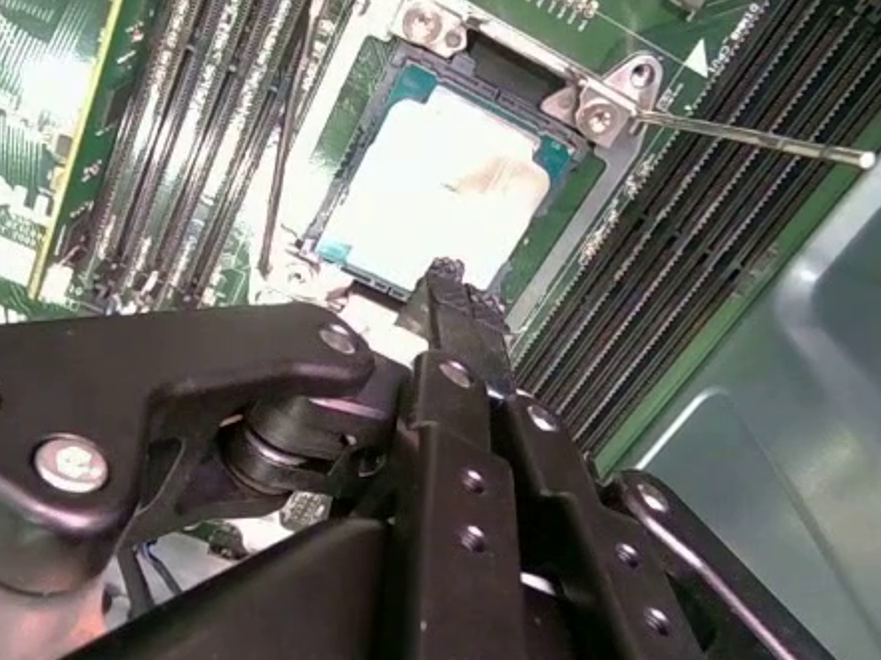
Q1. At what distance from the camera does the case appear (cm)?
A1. roughly 17.3 cm

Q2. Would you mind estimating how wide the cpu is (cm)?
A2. roughly 4.3 cm

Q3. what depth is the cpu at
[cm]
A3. roughly 19.1 cm

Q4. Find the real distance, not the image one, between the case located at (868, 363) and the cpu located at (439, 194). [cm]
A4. roughly 10.4 cm

